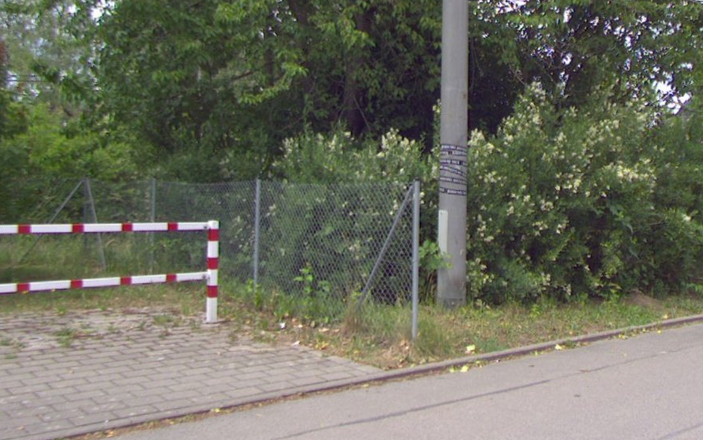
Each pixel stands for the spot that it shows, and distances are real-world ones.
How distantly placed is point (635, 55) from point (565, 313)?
13.5 feet

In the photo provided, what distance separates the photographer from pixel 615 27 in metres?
13.5

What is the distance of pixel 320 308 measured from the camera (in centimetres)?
733

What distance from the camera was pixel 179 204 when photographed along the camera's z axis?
1063cm

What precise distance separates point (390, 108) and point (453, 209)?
5588 mm

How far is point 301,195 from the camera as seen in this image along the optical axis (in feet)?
28.1

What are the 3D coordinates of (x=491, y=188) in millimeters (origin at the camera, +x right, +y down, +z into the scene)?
(1618, -345, 8994)

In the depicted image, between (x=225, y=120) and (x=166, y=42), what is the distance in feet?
9.68

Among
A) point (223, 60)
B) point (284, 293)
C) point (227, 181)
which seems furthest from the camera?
point (223, 60)

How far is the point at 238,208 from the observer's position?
10.0m

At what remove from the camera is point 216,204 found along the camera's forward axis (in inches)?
408

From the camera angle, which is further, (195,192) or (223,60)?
(223,60)

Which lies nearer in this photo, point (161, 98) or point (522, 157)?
point (522, 157)

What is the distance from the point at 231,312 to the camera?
791cm

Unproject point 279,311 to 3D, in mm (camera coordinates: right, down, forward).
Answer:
(-671, 834, 7609)

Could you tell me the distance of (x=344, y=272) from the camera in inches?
329

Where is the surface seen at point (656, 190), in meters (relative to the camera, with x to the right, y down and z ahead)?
(3.63, -0.34, 9.21)

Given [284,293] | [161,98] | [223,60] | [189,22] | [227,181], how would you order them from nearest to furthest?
1. [284,293]
2. [189,22]
3. [227,181]
4. [161,98]
5. [223,60]

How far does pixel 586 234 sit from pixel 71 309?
564 cm

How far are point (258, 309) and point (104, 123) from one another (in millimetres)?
5545

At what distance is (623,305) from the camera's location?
845 centimetres

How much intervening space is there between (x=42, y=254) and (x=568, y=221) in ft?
25.1

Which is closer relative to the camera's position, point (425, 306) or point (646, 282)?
point (425, 306)
